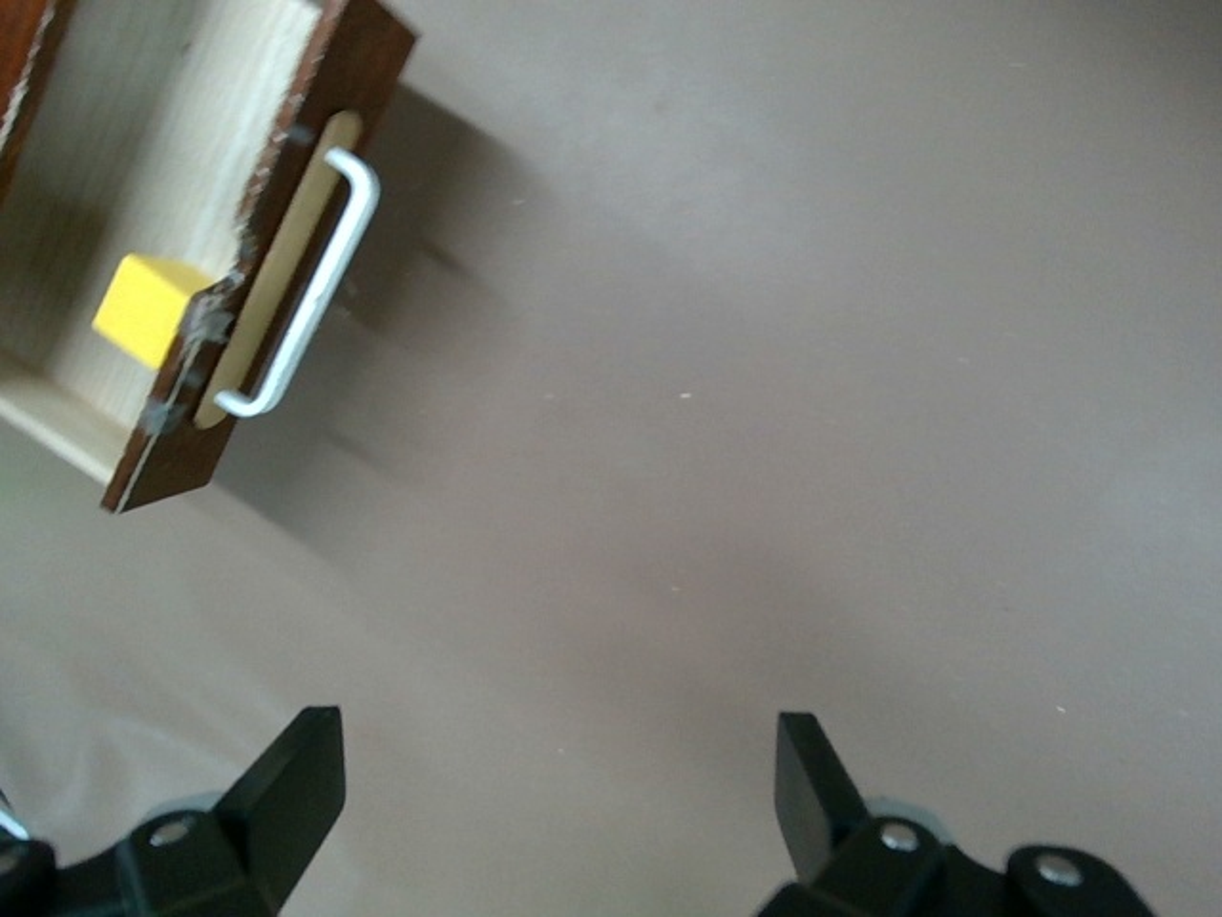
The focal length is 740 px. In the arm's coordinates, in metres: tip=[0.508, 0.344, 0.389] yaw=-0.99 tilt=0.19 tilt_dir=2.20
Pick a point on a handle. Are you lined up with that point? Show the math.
Handle: pixel (327, 279)
Spot straight below the gripper: (698, 475)
Gap right in the image ~ -0.201 m
Gap up in the image ~ 0.133 m
Image right, in the arm's axes = (cos(yaw), sin(yaw)) = (cos(-0.99), sin(-0.99)) = (0.549, -0.836)
Image up, in the arm's axes = (-sin(yaw), cos(yaw)) = (0.836, 0.549)
Move = gap right * image right + gap up * image up = -0.201 * (0.549, -0.836) + 0.133 * (0.836, 0.549) = (0.001, 0.241) m
Goal = tip + move = (0.508, 0.344) + (0.001, 0.241) = (0.509, 0.585) m
Distance to move = sqrt(0.001**2 + 0.241**2) = 0.241 m
Lined up (within 0.02 m)? 0.241 >= 0.02, so no
